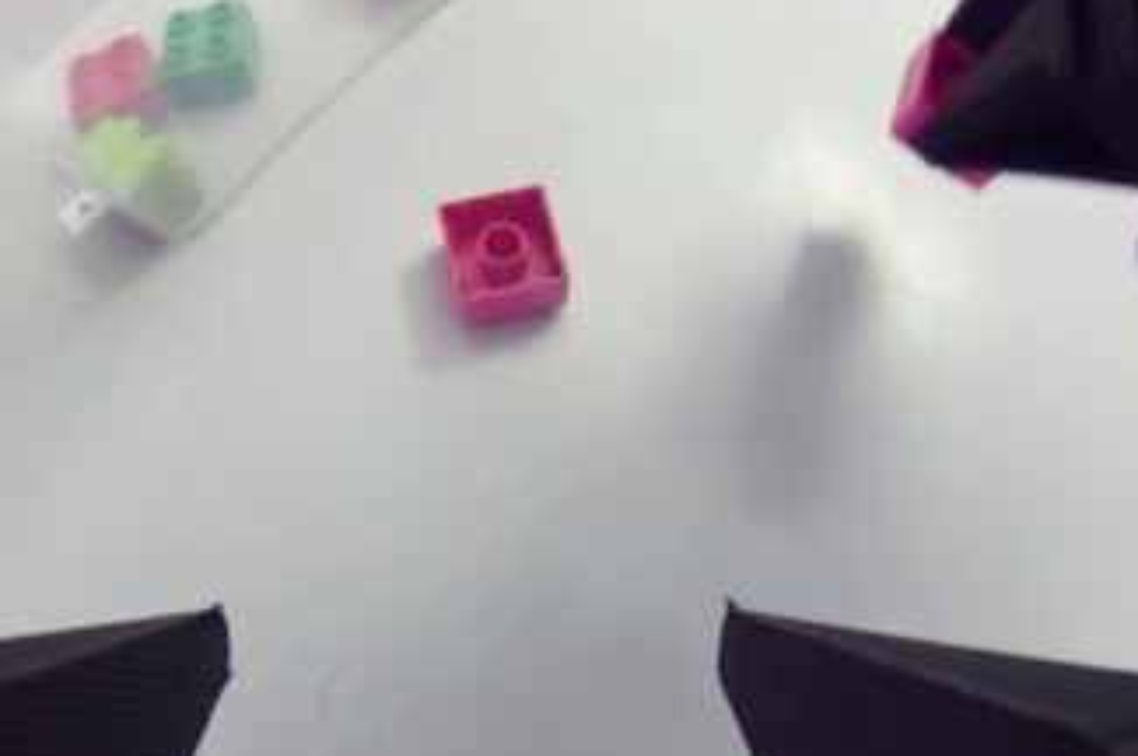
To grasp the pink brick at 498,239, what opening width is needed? around 3.2 cm
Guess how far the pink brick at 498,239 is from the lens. around 22.3 cm
